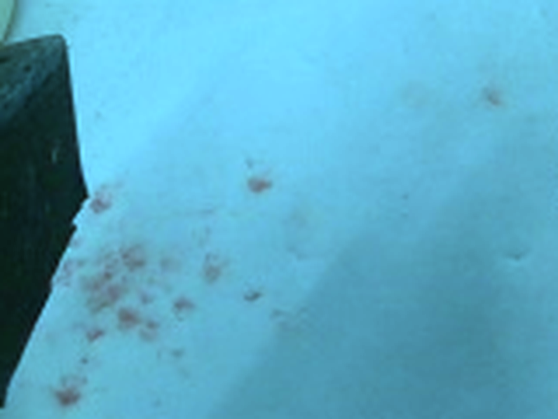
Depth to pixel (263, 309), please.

~5.3 in

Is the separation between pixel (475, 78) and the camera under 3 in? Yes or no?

no

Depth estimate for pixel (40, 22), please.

~6.8 in

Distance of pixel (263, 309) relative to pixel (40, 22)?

~3.5 in

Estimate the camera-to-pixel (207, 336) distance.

~5.3 in

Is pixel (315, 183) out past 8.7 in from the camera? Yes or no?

no

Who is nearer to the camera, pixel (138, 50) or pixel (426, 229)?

pixel (426, 229)

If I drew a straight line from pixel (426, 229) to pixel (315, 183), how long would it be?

~0.9 in

